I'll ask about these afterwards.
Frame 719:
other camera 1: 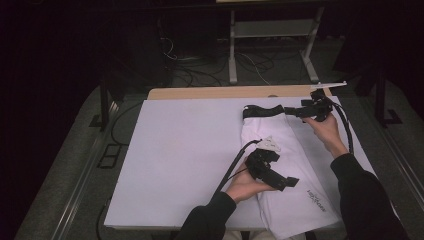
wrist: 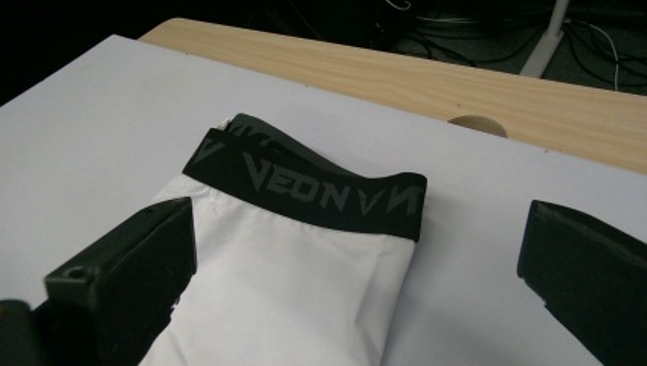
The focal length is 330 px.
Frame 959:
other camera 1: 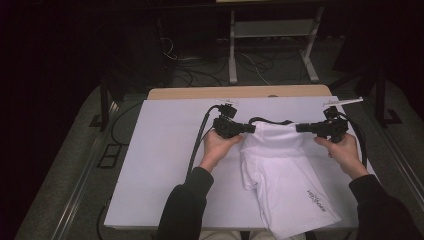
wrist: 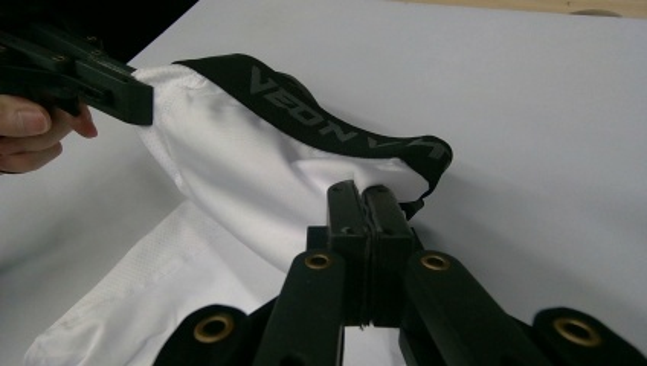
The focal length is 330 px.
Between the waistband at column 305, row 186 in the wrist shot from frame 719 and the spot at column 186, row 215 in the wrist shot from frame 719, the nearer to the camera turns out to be the spot at column 186, row 215 in the wrist shot from frame 719.
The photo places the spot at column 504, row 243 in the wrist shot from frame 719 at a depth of 6.8 inches.
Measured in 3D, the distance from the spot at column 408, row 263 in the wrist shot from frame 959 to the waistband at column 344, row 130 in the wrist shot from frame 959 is 3.6 inches.
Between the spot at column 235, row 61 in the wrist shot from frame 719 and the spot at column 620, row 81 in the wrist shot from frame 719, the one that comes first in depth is the spot at column 235, row 61 in the wrist shot from frame 719.
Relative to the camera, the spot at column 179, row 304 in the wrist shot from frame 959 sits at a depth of 8.7 inches.
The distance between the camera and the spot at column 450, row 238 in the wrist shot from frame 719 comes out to 7.2 inches.
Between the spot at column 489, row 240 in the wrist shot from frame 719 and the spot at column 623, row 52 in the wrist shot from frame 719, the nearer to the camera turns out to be the spot at column 489, row 240 in the wrist shot from frame 719.
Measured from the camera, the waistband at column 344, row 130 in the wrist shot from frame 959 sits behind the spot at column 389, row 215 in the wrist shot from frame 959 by 2.7 inches.
